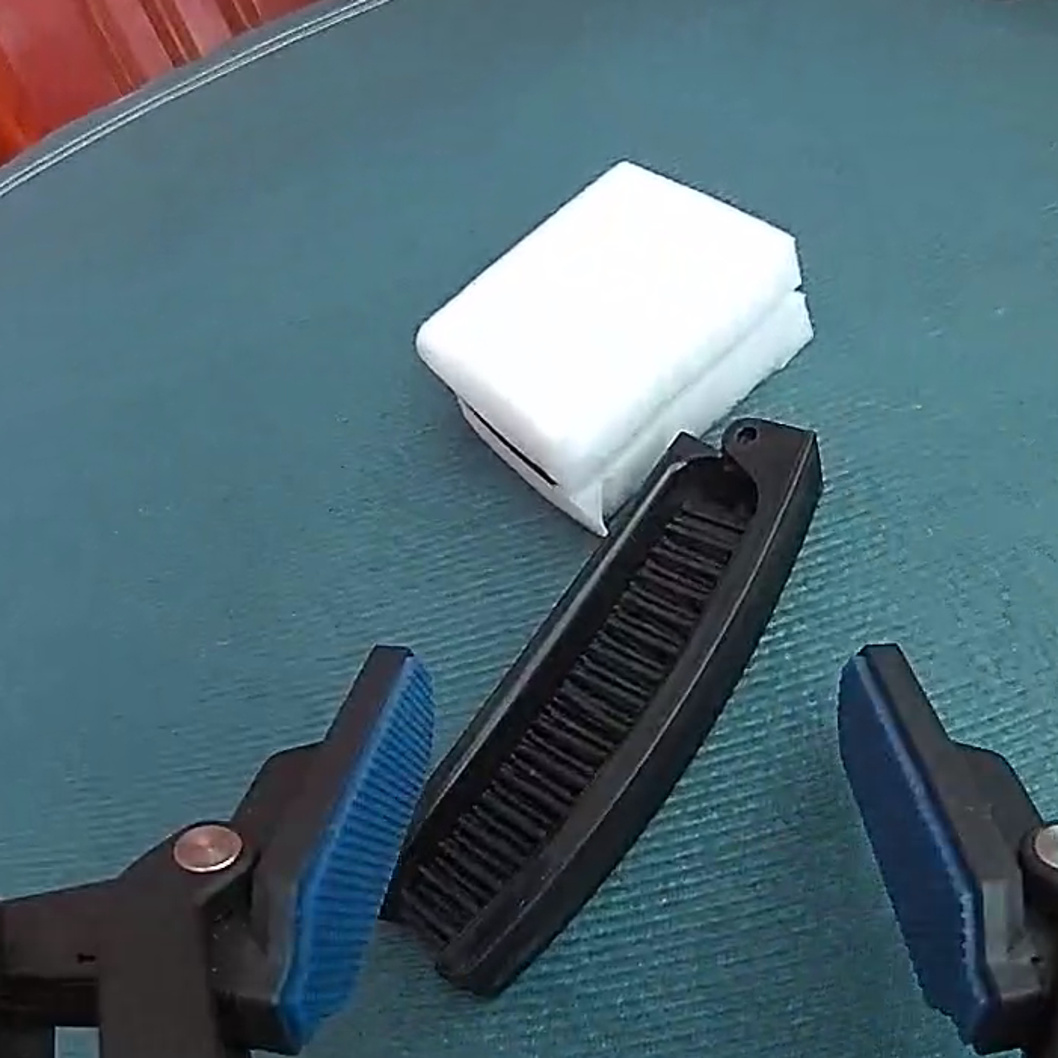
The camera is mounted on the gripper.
The black comb is roughly 29 millimeters across.
By my estimate, the black comb is 131 millimeters from the camera.
